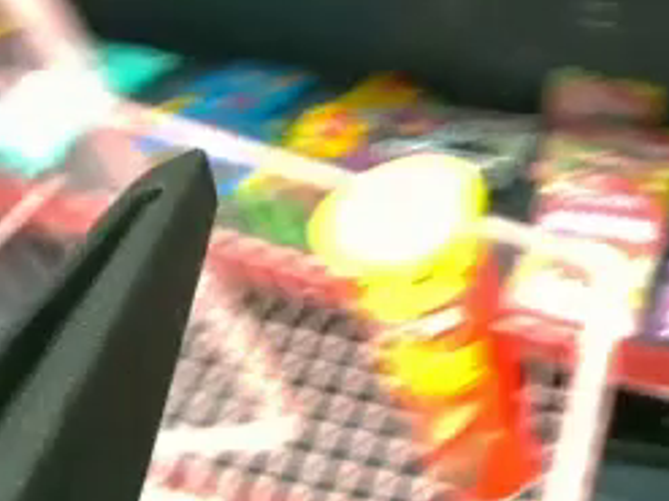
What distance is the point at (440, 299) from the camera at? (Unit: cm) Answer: around 39.4 cm
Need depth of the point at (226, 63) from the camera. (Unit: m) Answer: around 1.017 m
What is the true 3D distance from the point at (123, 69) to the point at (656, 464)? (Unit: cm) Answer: around 75.8 cm
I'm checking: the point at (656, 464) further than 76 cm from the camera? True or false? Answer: true
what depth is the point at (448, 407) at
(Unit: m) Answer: around 0.445 m
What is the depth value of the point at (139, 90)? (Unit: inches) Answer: around 39.5 in
